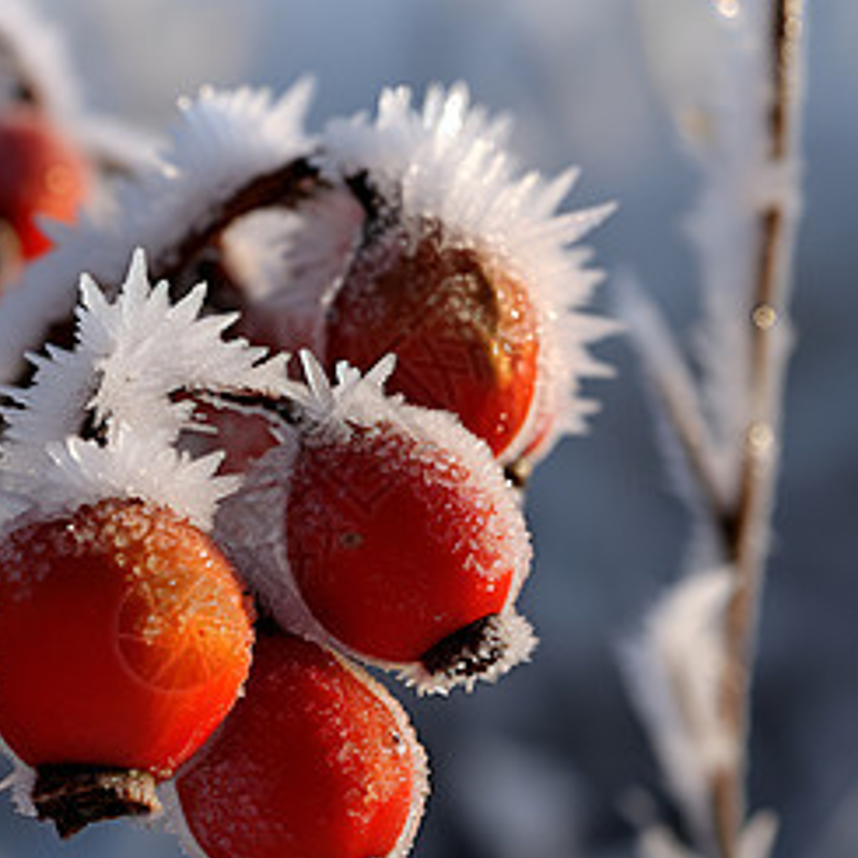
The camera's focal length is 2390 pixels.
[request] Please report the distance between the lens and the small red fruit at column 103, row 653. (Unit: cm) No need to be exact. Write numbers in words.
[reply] Eleven centimetres.
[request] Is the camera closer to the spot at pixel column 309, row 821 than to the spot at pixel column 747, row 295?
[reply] Yes.
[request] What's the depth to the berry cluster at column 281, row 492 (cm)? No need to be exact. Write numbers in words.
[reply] Twelve centimetres.
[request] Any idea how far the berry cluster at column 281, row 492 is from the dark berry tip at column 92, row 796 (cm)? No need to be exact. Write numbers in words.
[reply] Two centimetres.
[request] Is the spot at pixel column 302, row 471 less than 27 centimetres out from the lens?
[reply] Yes.
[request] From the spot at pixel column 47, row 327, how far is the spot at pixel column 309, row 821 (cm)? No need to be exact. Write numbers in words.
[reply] Three centimetres.
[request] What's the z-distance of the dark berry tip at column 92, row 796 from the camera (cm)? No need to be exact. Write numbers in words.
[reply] Eleven centimetres.
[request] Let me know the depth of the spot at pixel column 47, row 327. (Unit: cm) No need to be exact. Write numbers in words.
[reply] Thirteen centimetres.
